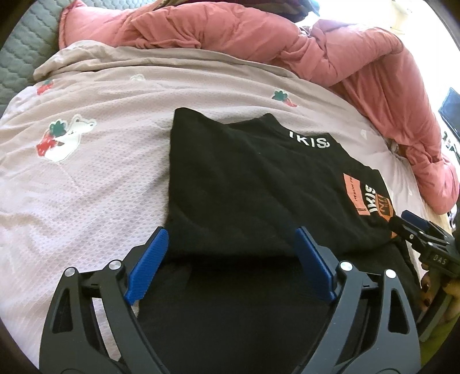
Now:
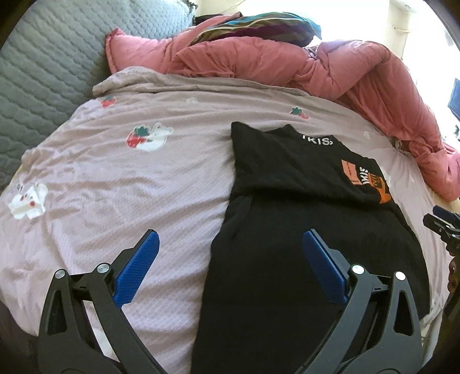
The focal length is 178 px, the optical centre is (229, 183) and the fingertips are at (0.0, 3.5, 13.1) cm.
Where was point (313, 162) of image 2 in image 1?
[307, 180]
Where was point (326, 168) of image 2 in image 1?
[324, 190]
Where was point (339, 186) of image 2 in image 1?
[346, 228]
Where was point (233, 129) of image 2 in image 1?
[175, 119]
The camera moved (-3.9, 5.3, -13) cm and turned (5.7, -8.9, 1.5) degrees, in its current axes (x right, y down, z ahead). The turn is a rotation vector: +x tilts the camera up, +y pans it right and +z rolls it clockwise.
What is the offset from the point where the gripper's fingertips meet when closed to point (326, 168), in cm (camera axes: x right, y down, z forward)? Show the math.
In image 1: (324, 190)
Lens distortion: too large to triangulate
Depth by eye: about 30.2 cm
Right of the camera: about 18.5 cm
Down from the camera: about -3.0 cm
From the fingertips = (right, down, depth) - fingertips = (18.5, -3.0, 30.2) - (0.0, 3.5, 13.1) = (18.5, -6.5, 17.1) cm
Between the fingers? no
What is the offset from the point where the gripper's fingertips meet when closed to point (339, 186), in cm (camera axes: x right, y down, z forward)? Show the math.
In image 1: (346, 228)
Lens distortion: too large to triangulate
Depth by eye: about 25.7 cm
Right of the camera: about 18.5 cm
Down from the camera: about 0.4 cm
From the fingertips = (right, down, depth) - fingertips = (18.5, 0.4, 25.7) - (0.0, 3.5, 13.1) = (18.5, -3.1, 12.6) cm
Between the fingers? no
